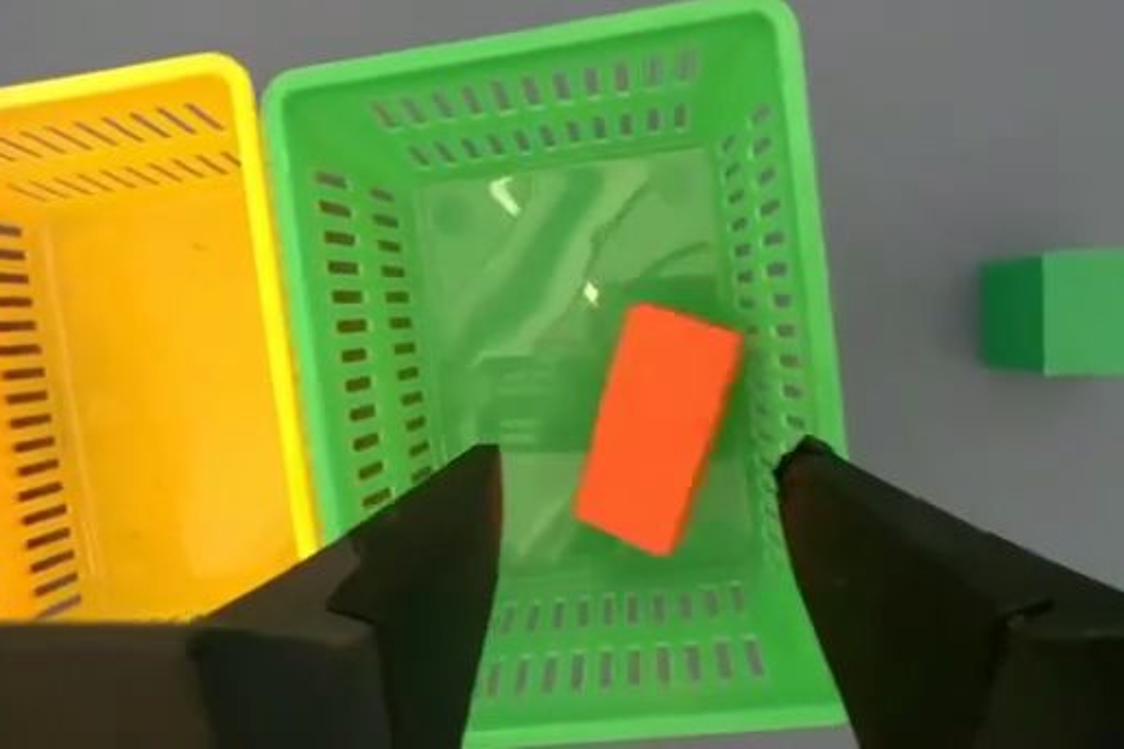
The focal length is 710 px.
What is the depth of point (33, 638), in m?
0.035
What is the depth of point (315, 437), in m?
0.164
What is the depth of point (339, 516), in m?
0.166
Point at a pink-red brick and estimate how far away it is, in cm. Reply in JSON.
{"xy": [660, 424], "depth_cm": 18.7}
